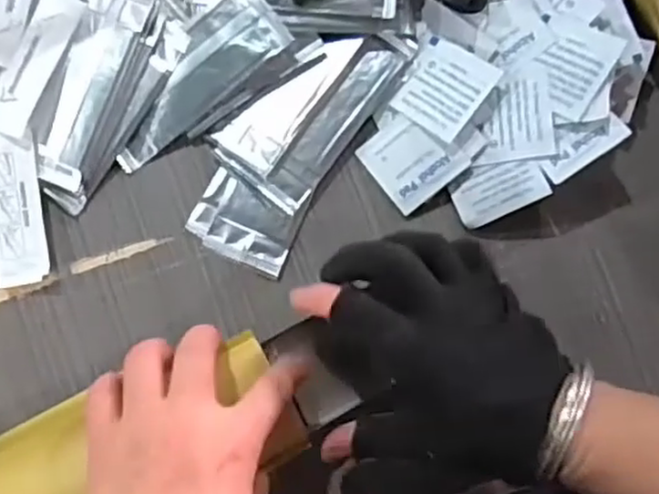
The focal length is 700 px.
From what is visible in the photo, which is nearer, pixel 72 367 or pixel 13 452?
pixel 13 452

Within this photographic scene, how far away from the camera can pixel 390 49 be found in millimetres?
421

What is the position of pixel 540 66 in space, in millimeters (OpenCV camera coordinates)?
(119, -102, 408)

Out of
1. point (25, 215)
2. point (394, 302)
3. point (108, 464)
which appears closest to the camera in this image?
point (108, 464)

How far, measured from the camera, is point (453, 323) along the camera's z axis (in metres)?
0.33

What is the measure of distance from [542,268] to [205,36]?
0.24 meters

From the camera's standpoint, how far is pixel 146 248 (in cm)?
40.8

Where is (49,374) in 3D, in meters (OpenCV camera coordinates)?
(-0.162, 0.073, 0.395)

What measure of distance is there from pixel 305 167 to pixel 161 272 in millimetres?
104

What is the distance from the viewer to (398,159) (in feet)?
1.37

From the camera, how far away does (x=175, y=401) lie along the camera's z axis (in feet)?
1.03

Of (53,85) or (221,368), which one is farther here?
(53,85)

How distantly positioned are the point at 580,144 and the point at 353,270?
6.08 inches

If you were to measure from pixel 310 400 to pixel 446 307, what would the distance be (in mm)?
95

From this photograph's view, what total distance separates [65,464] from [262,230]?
16.5cm

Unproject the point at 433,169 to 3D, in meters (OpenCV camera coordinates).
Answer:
(0.060, -0.045, 0.415)

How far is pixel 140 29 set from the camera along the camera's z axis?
15.90 inches

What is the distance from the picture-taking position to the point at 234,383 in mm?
358

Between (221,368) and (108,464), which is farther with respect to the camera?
(221,368)

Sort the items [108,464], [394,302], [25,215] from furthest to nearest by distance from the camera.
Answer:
[25,215] → [394,302] → [108,464]

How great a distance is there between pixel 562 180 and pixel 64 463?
30.7 centimetres

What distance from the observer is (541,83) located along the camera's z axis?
1.329ft

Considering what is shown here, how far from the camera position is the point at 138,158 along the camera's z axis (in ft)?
1.35
